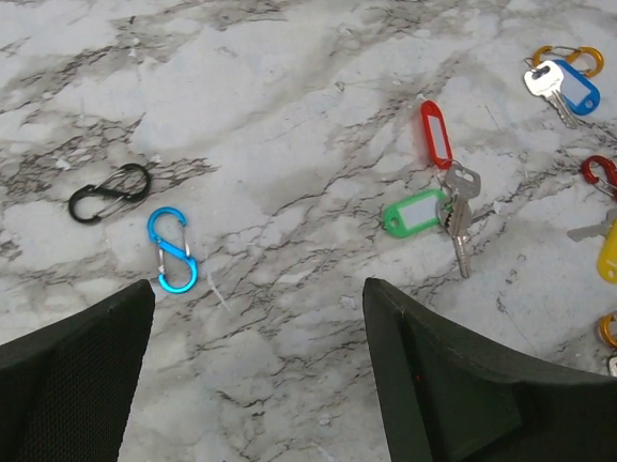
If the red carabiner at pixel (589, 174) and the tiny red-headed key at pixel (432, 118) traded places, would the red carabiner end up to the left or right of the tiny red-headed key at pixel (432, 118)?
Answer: Left
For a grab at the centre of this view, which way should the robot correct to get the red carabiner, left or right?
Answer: Right
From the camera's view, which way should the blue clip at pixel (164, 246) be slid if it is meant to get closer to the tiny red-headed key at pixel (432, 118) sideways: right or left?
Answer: Right
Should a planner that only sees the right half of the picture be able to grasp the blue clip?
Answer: No
